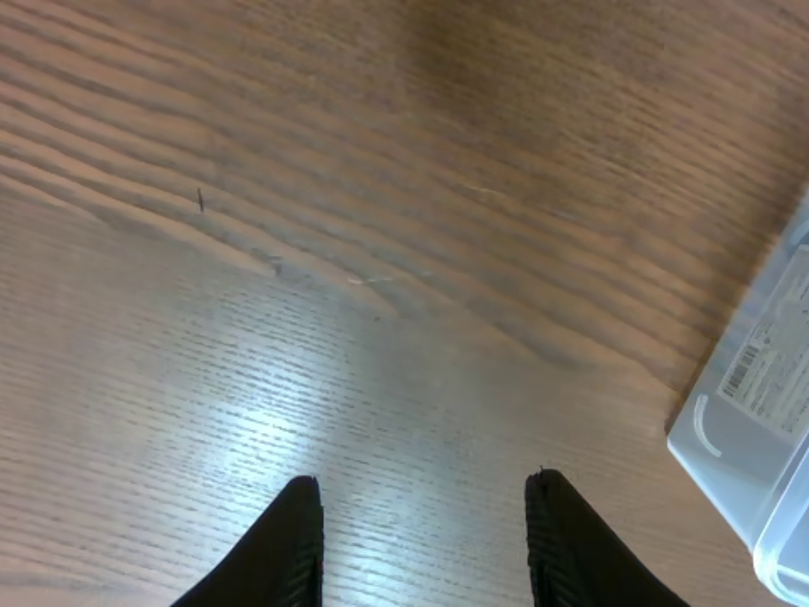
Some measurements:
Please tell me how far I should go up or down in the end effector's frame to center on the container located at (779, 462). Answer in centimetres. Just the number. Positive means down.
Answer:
7.7
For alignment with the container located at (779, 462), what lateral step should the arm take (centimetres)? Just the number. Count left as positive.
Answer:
-12.9
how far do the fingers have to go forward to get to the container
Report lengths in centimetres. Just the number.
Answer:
9.4
